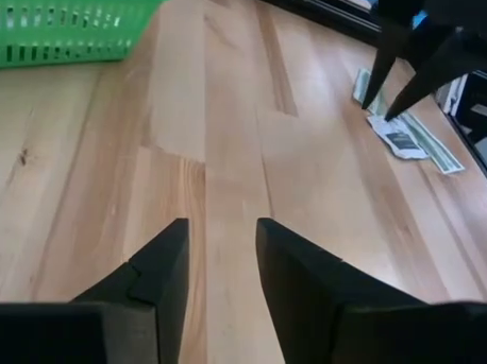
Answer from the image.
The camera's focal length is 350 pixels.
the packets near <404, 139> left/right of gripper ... Right.
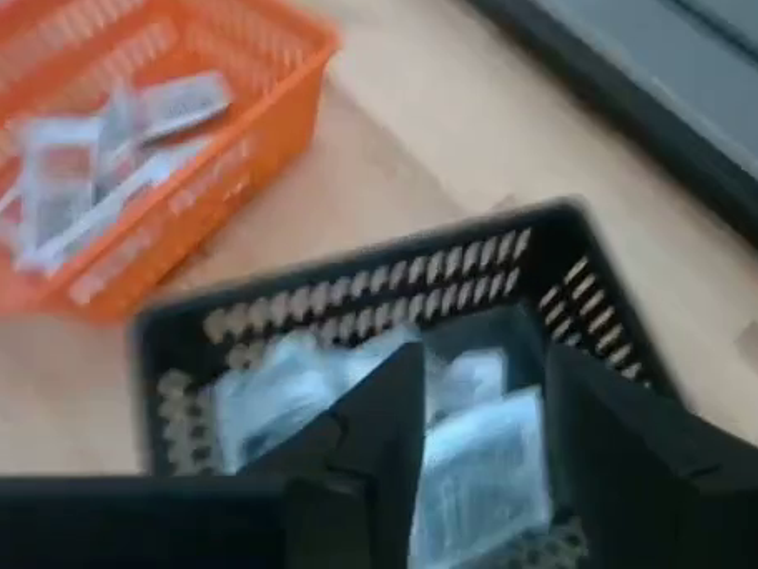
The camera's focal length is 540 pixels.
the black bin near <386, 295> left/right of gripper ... Left.
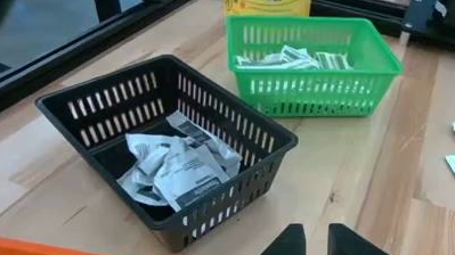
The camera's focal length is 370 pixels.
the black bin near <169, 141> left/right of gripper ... Left.
